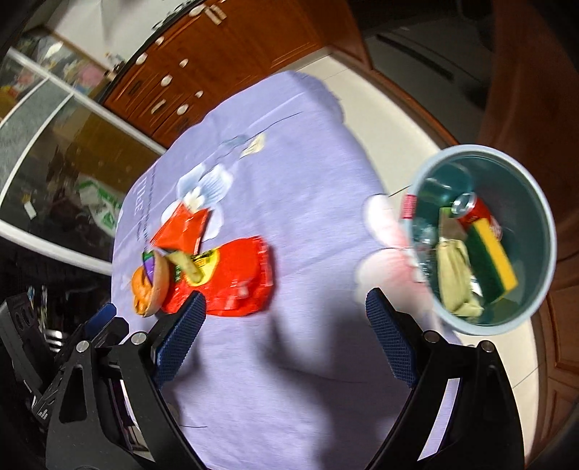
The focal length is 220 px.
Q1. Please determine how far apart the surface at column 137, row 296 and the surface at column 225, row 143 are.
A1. 0.276 m

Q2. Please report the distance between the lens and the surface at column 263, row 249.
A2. 0.199 m

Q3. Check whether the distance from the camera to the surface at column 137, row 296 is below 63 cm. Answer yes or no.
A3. yes

